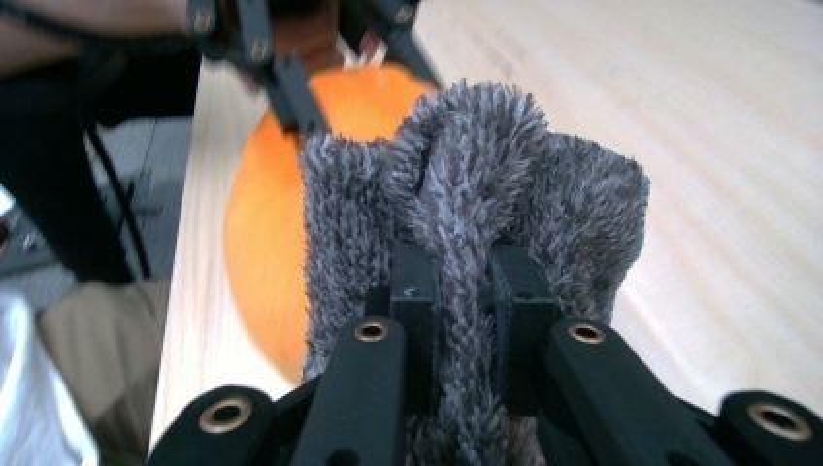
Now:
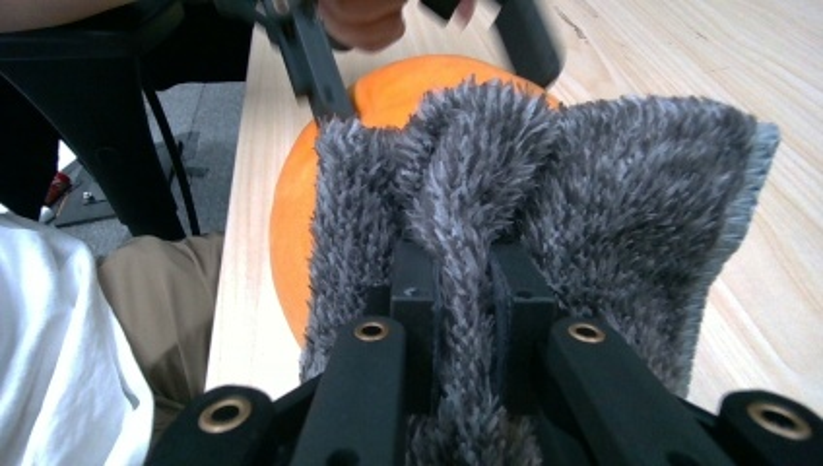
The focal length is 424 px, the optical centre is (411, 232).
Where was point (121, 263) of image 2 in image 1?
[62, 315]
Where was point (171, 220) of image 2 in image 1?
[120, 266]
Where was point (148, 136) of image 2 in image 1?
[91, 183]
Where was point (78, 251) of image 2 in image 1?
[15, 304]
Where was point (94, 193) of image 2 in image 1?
[35, 239]
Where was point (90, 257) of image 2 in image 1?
[28, 310]
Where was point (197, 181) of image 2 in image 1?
[150, 221]
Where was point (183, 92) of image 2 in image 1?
[133, 132]
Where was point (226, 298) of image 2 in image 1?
[171, 343]
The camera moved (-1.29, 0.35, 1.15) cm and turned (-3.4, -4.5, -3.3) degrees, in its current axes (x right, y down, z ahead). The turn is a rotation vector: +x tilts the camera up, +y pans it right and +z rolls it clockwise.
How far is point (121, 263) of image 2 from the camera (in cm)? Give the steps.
Same point in image 1: (62, 315)
Lens distortion: small
Without the rotation = (62, 315) rotated by (3.4, 4.5, 3.3) degrees = (114, 267)
Shift in x = 114 - 121 = -7 px, too small to triangulate
Depth ≈ 31.3 cm
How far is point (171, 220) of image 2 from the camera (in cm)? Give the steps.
Same point in image 1: (120, 266)
Lens distortion: small
Without the rotation = (120, 266) rotated by (3.4, 4.5, 3.3) degrees = (166, 225)
Shift in x = 166 - 171 = -5 px, too small to triangulate
Depth ≈ 47.7 cm
